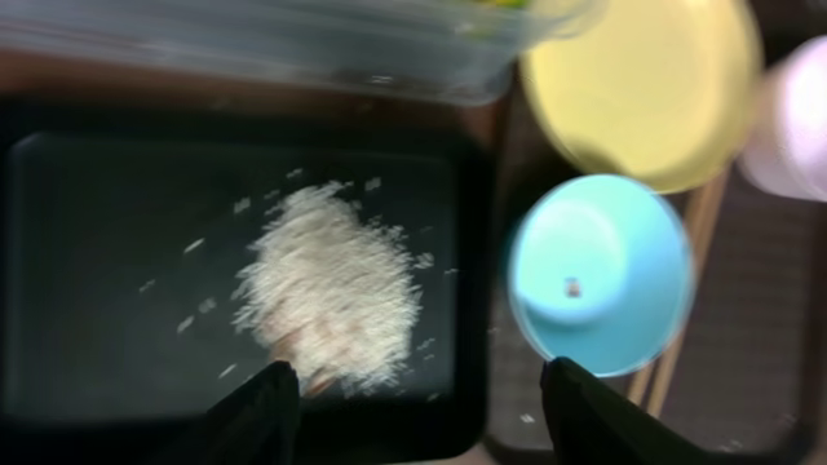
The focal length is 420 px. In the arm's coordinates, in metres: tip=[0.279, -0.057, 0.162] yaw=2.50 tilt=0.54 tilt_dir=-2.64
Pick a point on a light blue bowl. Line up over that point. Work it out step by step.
Light blue bowl: at (601, 289)
Spot straight below the gripper: (348, 296)
Gap right in the image ≈ 0.175 m
Gap up in the image ≈ 0.001 m
Image right, in the arm's axes = (cos(yaw), sin(yaw)) = (cos(2.50), sin(2.50)) = (-0.801, 0.598)
Image up, in the arm's axes = (-sin(yaw), cos(yaw)) = (-0.598, -0.801)
Move = gap right * image right + gap up * image up = 0.175 * (-0.801, 0.598) + 0.001 * (-0.598, -0.801) = (-0.141, 0.104) m
Goal = tip + move = (0.279, -0.057) + (-0.141, 0.104) = (0.138, 0.047) m
Length of the move = sqrt((-0.141)^2 + 0.104^2) = 0.175 m
Lined up to begin with (within 0.02 m)? 0.175 >= 0.02, so no
